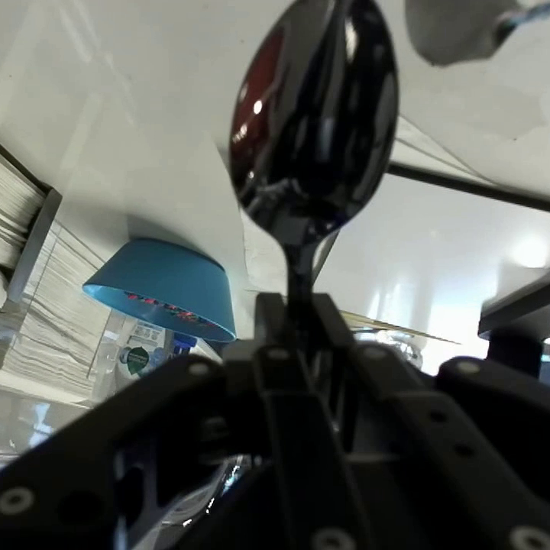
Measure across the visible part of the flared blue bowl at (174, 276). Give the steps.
Actual span ≈ 13.4 cm
Opposite edges: (106, 263), (231, 308)
Span in pixels = sqrt((231 - 106)^2 + (308 - 263)^2) = 133 px
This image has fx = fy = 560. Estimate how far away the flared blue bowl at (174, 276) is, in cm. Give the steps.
Distance from the camera = focal length * actual span / span in pixels = 560 * 13.4 / 133 = 56.4 cm
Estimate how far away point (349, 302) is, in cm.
54.4
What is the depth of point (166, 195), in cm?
44.7
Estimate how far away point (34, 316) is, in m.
0.652
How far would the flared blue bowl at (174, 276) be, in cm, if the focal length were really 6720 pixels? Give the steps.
Distance from the camera = focal length * actual span / span in pixels = 6720 * 13.4 / 133 = 677.1 cm
